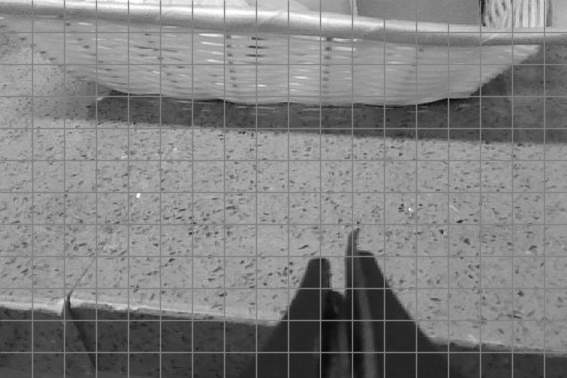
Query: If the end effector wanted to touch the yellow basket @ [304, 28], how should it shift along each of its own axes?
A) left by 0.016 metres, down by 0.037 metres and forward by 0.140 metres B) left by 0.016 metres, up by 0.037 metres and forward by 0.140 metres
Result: B
